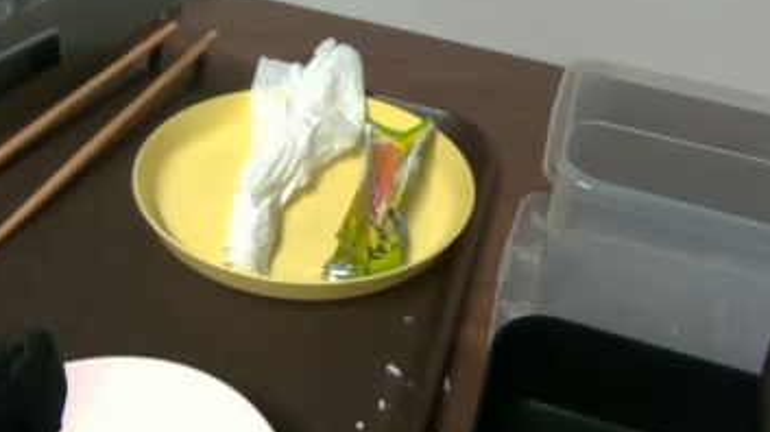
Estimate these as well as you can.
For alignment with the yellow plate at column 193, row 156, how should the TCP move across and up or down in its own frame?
left by 12.4 centimeters and down by 11.4 centimeters
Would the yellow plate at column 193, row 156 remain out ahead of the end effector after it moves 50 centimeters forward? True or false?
false
